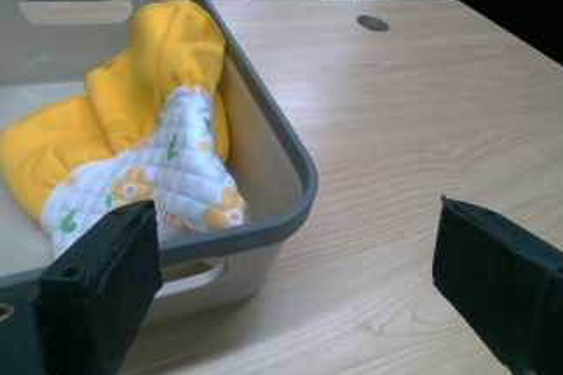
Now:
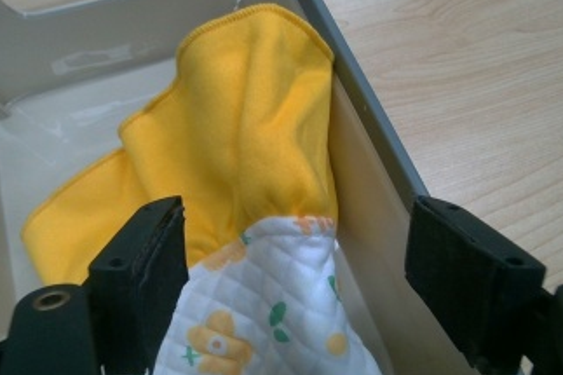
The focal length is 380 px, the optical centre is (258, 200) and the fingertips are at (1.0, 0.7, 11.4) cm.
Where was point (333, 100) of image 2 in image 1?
[226, 68]
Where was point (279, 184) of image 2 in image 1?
[180, 68]
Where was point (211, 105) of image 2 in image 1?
[147, 42]
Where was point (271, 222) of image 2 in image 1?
[174, 92]
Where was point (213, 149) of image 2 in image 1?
[145, 67]
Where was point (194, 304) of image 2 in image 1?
[117, 171]
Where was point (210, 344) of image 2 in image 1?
[124, 190]
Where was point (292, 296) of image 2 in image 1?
[181, 126]
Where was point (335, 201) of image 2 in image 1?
[227, 140]
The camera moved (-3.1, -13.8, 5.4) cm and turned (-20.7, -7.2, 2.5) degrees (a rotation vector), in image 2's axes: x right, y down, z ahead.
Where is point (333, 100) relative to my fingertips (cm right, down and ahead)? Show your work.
Match in image 1: (226, 68)
Lens distortion: small
Without the rotation = (226, 68) rotated by (20.7, 7.2, -2.5) degrees = (262, -115)
Disparity in y = -115 - 100 = -215 px
Pixels from centre = -115 - 200 = -315 px
Depth = (focal length × move down - pixels from centre × move ahead) / disparity = (380 × (-13.8) - (-315) × 5.4) / (-215) = (-5244 - (-1701)) / (-215) = -3543 / (-215) = 16.5 cm
Right of the camera = (x - centre x) × depth / focal length = (333 - 258) × 16.5 / 380 = 3.3 cm
Down from the camera = (y - centre y) × depth / focal length = (100 - 200) × 16.5 / 380 = -4.3 cm
Offset = (right, down, depth) - fingertips = (3.3, -4.3, 16.5) - (1.0, 0.7, 11.4) = (2.3, -5.0, 5.1) cm
Between the fingers? no
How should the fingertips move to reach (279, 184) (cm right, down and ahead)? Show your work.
Match in image 1: (180, 68)
Lens distortion: small
Without the rotation = (180, 68) rotated by (20.7, 7.2, -2.5) degrees = (207, -108)
Disparity in y = -108 - 184 = -292 px
Pixels from centre = -108 - 200 = -308 px
Depth = (focal length × move down - pixels from centre × move ahead) / disparity = (380 × (-13.8) - (-308) × 5.4) / (-292) = (-5244 - (-1663.2)) / (-292) = -3580.8 / (-292) = 12.3 cm
Right of the camera = (x - centre x) × depth / focal length = (279 - 258) × 12.3 / 380 = 0.7 cm
Down from the camera = (y - centre y) × depth / focal length = (184 - 200) × 12.3 / 380 = -0.5 cm
Offset = (right, down, depth) - fingertips = (0.7, -0.5, 12.3) - (1.0, 0.7, 11.4) = (-0.3, -1.2, 0.9) cm
Between the fingers? maybe
